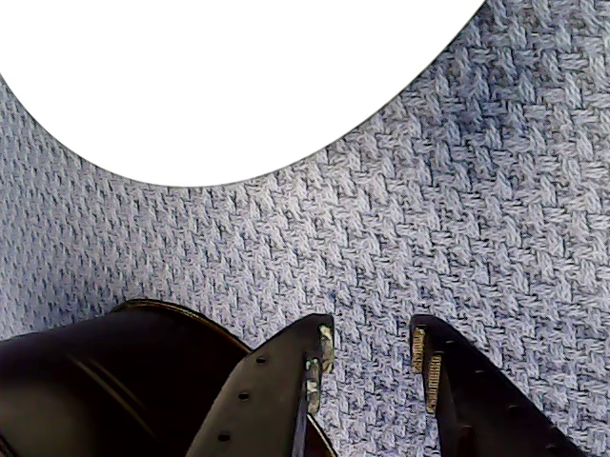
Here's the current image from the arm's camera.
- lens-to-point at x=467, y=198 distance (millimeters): 130
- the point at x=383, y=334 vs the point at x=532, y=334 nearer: point at x=532, y=334
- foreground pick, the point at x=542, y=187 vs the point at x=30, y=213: point at x=542, y=187
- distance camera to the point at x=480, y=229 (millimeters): 130
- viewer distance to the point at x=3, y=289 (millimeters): 247
